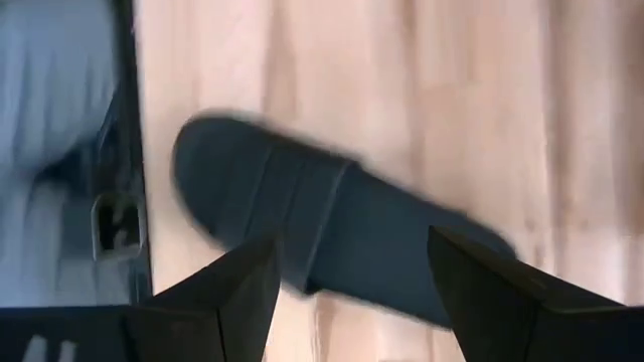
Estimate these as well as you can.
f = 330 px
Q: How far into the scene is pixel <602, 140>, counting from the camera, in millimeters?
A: 228 millimeters
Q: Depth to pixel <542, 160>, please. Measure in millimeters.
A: 233 millimeters
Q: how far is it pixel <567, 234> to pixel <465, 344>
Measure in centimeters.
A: 20.3 centimeters
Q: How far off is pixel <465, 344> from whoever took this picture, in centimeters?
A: 8.3 centimeters
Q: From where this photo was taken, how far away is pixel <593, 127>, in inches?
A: 9.0 inches
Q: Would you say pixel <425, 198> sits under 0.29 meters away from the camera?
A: yes
